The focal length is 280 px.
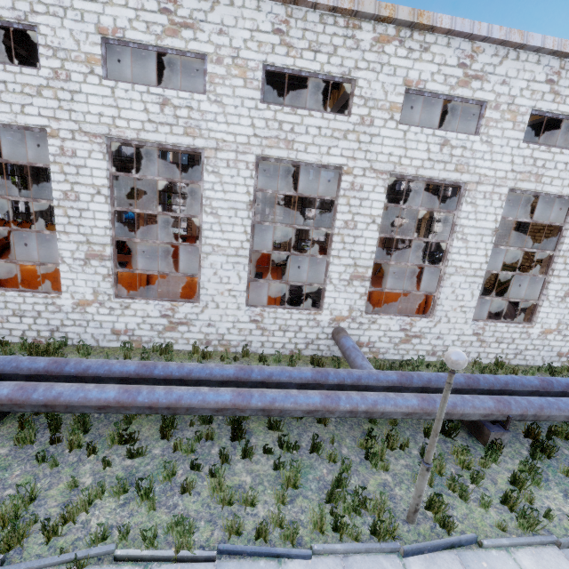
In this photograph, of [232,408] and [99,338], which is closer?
[232,408]

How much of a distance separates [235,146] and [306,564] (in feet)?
32.8

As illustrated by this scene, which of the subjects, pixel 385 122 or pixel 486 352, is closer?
pixel 385 122

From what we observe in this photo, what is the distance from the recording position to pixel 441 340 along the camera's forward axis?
11484 mm

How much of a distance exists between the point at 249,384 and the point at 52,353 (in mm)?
6930

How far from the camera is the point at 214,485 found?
17.5 ft

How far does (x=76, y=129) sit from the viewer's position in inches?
330

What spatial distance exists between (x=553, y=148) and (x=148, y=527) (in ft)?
50.9

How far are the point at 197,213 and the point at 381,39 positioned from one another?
20.8 metres

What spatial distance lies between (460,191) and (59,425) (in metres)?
13.6

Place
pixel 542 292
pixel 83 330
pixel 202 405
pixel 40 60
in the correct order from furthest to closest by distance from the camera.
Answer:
pixel 542 292 > pixel 83 330 > pixel 40 60 > pixel 202 405

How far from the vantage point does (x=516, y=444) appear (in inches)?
296

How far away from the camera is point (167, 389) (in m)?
6.21

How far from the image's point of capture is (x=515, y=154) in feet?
32.3

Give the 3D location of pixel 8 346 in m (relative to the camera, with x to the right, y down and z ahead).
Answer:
(-8.66, 1.94, 8.93)

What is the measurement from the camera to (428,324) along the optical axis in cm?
1125

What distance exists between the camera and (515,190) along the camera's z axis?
10344 mm

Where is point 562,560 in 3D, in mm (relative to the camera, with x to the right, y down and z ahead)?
(4784, 4753, 4898)

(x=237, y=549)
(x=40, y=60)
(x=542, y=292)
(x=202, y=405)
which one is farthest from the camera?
(x=542, y=292)

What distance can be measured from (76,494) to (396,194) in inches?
1183

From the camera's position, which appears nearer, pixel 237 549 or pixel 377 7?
pixel 237 549

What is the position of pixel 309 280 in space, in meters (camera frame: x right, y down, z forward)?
(1.93, -0.31, 21.72)

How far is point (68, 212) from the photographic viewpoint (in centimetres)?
894
